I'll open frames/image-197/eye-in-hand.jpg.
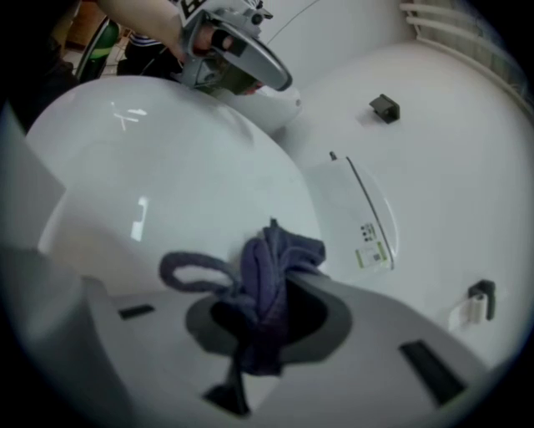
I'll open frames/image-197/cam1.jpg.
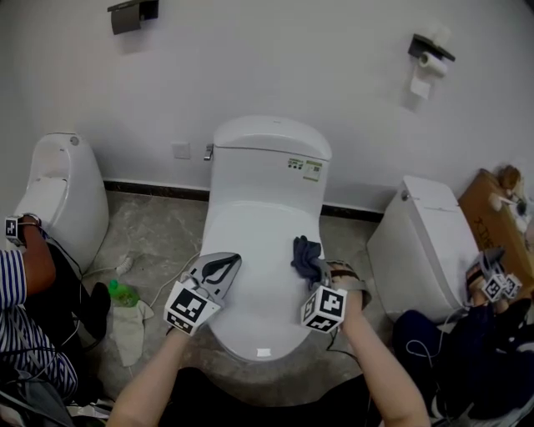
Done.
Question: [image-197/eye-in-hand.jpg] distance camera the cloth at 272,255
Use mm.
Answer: 99

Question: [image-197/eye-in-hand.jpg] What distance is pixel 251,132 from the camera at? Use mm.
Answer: 224

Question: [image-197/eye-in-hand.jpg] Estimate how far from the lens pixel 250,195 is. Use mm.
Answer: 155

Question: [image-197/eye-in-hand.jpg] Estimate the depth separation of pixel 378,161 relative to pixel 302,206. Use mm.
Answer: 274

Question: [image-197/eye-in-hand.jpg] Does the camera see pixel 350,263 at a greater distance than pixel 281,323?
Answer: yep

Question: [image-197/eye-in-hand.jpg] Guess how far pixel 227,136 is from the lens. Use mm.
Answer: 165

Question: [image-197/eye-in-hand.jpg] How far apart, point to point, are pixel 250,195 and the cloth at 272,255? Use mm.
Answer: 83

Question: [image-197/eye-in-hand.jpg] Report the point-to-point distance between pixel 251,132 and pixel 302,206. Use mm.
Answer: 183

